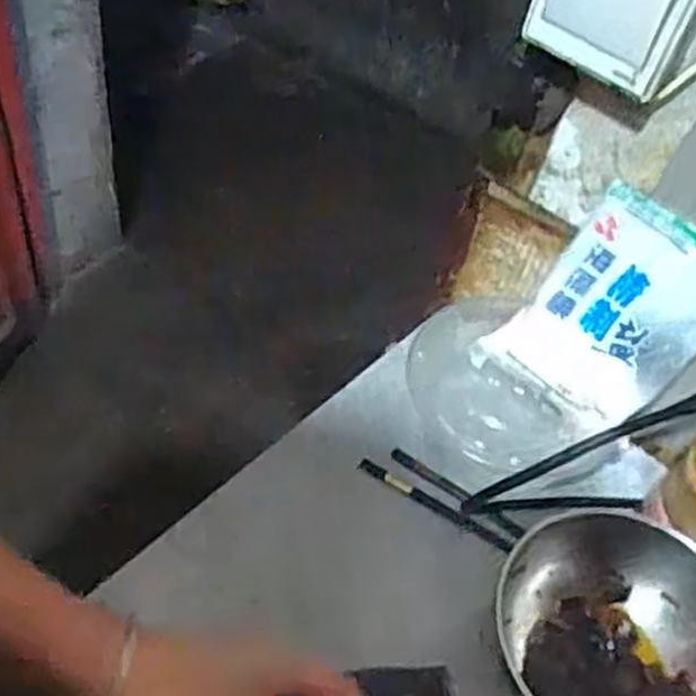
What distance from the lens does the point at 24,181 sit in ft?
4.47

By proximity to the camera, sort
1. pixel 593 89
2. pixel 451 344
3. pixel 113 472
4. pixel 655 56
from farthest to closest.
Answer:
pixel 113 472, pixel 451 344, pixel 593 89, pixel 655 56

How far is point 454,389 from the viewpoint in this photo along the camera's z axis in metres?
0.62

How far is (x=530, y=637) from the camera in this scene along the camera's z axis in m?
0.55

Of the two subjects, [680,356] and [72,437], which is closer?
[680,356]

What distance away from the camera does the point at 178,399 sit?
1.39 metres

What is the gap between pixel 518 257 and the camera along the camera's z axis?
672 millimetres

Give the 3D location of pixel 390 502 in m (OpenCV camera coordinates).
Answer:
(0.029, 0.108, 0.614)

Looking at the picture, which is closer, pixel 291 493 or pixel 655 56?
pixel 655 56

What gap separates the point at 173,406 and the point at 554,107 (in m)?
0.94

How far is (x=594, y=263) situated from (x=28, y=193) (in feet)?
3.56

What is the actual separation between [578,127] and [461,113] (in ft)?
0.29

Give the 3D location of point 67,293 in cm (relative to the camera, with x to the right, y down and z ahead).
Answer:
(-49.7, -9.7, 149.5)

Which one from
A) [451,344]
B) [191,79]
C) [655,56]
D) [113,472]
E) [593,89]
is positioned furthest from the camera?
[113,472]

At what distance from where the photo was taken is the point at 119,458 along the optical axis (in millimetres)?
1365

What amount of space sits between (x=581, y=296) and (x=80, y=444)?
103.8 cm

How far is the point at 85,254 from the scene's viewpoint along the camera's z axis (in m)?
1.49

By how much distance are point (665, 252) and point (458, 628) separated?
0.27 m

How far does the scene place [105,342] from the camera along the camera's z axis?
4.826 ft

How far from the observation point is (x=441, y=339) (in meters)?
0.62

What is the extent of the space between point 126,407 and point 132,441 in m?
0.07

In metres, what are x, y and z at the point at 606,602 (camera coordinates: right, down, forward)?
(0.158, 0.157, 0.557)

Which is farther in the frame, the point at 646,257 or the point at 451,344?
the point at 451,344
